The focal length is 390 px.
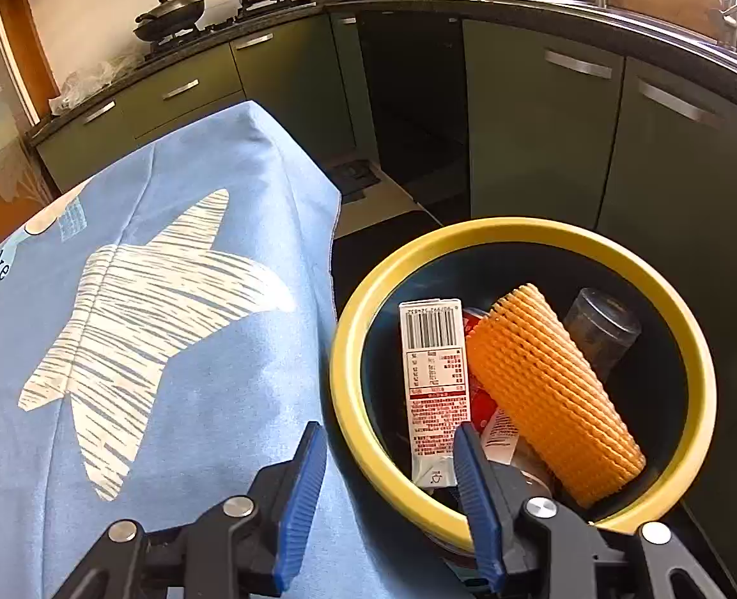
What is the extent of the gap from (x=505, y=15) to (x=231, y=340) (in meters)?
0.703

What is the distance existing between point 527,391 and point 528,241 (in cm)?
11.8

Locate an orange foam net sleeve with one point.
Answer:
(551,392)

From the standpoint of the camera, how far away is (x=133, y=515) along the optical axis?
125 millimetres

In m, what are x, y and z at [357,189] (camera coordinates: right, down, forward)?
(-0.048, -0.458, 1.599)

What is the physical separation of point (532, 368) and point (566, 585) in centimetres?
18.4

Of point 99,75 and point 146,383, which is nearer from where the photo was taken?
point 146,383

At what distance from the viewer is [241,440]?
0.142m

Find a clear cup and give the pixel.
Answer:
[603,321]

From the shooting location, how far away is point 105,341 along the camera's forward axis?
0.200 meters

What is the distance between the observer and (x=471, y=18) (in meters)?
0.620

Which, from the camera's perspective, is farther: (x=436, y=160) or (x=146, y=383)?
(x=436, y=160)

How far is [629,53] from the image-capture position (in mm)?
361

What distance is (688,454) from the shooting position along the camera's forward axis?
13.7cm

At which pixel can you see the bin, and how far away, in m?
(705, 366), 0.165 m

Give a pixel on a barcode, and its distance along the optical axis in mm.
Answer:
(431, 326), 232 mm

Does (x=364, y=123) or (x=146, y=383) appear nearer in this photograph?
(x=146, y=383)

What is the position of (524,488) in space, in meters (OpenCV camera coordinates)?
(0.038, 0.045, 0.082)

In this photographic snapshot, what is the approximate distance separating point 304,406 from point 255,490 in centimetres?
8.2

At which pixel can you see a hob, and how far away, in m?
(220, 27), 1.253 m

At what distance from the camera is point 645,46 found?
1.082ft

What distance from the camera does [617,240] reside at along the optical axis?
0.553 metres
